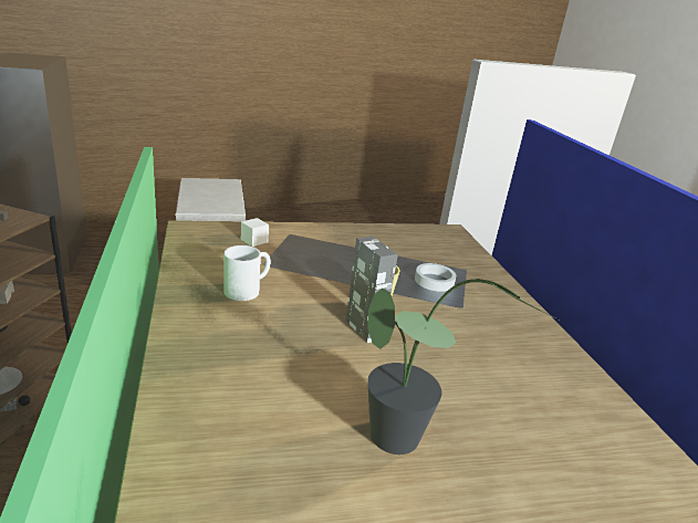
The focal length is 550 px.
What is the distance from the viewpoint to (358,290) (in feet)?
3.46

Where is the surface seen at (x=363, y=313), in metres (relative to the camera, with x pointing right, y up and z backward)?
(0.028, -0.100, -1.052)

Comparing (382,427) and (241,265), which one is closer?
(382,427)

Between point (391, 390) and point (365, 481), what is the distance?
5.06 inches

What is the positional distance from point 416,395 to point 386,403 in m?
0.05

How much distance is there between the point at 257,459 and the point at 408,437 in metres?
0.22

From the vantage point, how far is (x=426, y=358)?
1.03m

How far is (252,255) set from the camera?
1.17 m

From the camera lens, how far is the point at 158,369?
3.005 ft

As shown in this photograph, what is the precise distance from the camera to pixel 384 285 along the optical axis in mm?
1009

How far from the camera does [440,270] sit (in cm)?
134.0

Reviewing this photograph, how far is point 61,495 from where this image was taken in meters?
0.54

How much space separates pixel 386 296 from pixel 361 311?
0.31 meters

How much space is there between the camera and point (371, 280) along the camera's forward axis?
101.0 centimetres

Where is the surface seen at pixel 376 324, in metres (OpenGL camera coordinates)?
(0.037, -0.085, -0.733)

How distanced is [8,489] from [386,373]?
5.194 ft

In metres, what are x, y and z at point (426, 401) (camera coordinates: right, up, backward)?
(0.109, -0.199, -0.775)

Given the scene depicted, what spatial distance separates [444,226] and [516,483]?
952 mm

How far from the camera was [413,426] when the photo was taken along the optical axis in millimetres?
773

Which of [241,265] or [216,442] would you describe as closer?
[216,442]
